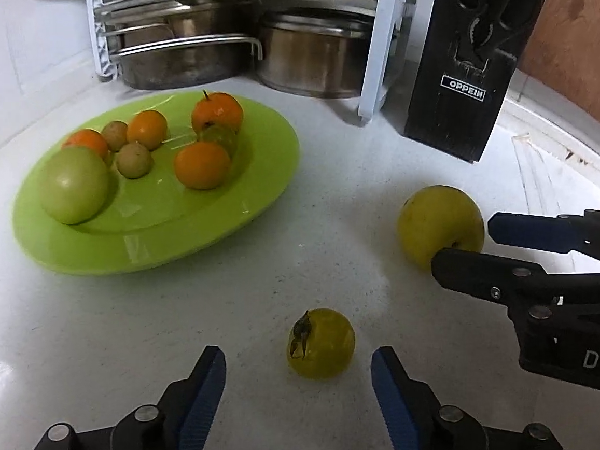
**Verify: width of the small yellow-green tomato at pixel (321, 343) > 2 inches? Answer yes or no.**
No.

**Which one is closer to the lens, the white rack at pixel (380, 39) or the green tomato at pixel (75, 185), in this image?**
The green tomato.

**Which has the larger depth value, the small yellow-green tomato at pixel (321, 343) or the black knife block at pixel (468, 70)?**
The black knife block.

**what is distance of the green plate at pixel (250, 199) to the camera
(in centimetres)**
18.1 centimetres.

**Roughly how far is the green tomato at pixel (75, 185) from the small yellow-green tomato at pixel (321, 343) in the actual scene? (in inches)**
6.4 inches.

